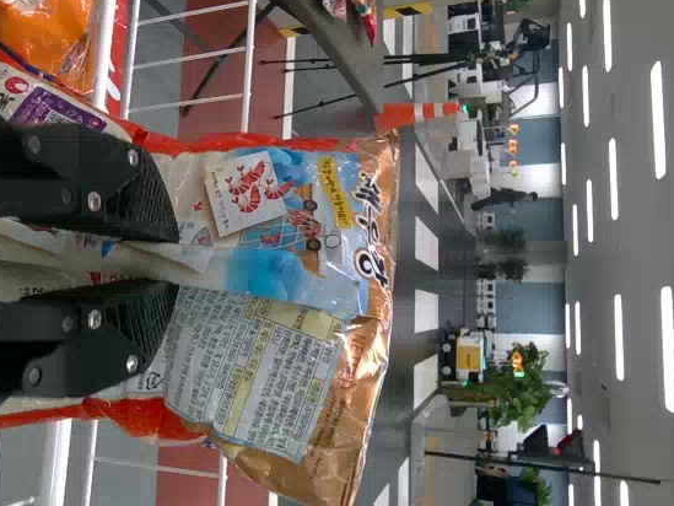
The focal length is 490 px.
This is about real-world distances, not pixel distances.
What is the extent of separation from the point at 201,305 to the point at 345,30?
122.7 cm

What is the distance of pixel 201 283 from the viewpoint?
0.176 metres

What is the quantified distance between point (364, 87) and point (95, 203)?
139.7 cm

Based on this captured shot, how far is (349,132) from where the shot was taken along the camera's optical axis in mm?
3636

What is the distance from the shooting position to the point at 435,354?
7.340 m

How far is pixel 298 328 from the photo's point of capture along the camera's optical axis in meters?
0.185

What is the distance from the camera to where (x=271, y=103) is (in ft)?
8.384

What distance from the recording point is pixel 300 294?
0.585ft

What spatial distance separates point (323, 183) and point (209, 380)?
9.0 centimetres

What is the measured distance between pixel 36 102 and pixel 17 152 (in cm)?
9.1

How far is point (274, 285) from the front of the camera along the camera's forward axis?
17.5 cm

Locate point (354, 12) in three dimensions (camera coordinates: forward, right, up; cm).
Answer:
(130.9, 4.7, 65.1)

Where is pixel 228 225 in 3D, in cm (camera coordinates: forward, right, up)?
(18.8, -4.2, 1.1)

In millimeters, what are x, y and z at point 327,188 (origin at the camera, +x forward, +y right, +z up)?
(198, -4, 26)

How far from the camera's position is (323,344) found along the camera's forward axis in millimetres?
184

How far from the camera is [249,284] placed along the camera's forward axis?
0.573 feet
